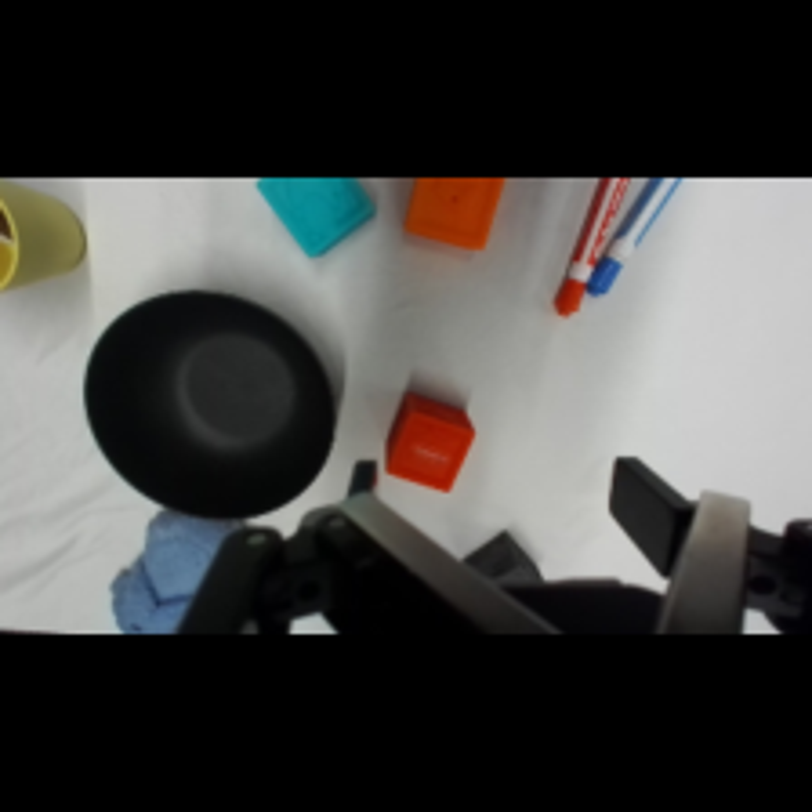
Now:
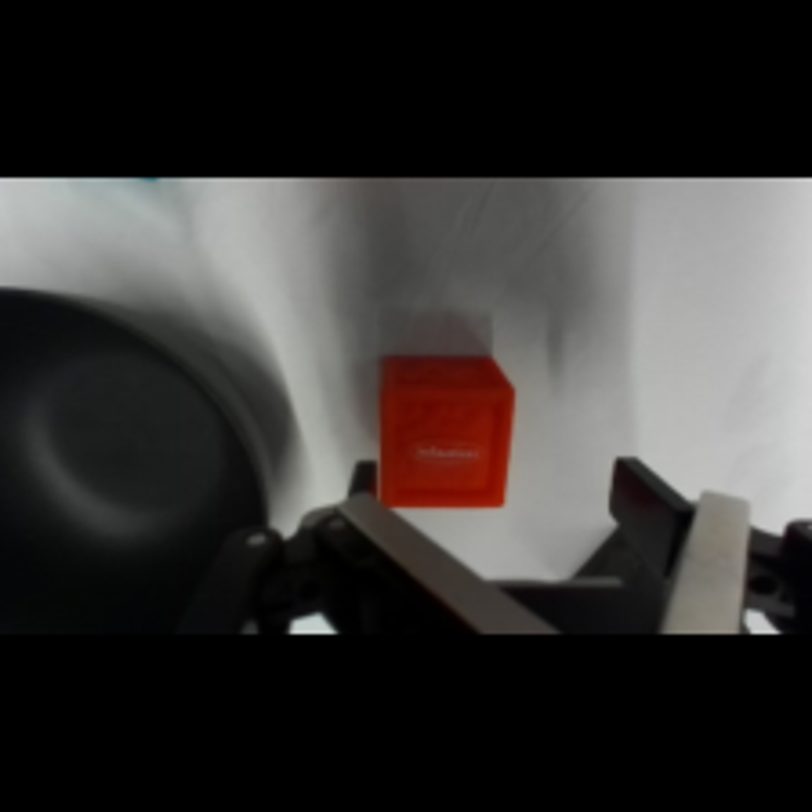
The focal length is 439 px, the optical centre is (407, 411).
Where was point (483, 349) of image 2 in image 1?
[463, 405]
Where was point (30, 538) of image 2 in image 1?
[158, 432]
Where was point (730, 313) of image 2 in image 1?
[593, 427]
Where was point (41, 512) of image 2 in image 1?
[167, 418]
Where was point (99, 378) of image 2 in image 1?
[237, 350]
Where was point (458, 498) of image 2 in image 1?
[427, 480]
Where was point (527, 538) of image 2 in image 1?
[451, 523]
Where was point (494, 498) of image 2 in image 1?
[446, 487]
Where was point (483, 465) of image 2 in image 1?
[446, 467]
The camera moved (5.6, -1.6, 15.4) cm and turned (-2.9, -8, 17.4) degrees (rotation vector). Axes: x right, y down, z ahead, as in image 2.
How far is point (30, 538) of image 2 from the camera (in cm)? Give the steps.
Same point in image 1: (158, 432)
Lens distortion: small
Without the rotation = (158, 432) rotated by (2.9, 8, -17.4) degrees = (247, 469)
Disparity in x = 247 - 30 = 217 px
Pixels from centre = 247 - 407 = -160 px
Depth = (focal length · move right - pixels from centre · move ahead) / disparity = (439 · 5.6 - (-160) · 15.4) / 217 = (2458.4 - (-2464)) / 217 = 4922.4 / 217 = 22.7 cm
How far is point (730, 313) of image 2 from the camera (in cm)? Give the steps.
Same point in image 1: (593, 427)
Lens distortion: small
Without the rotation = (593, 427) rotated by (2.9, 8, -17.4) degrees = (663, 335)
Disparity in x = 663 - 730 = -67 px
Pixels from centre = 663 - 407 = 256 px
Depth = (focal length · move right - pixels from centre · move ahead) / disparity = (439 · 5.6 - 256 · 15.4) / (-67) = (2458.4 - 3942.4) / (-67) = -1484 / (-67) = 22.1 cm
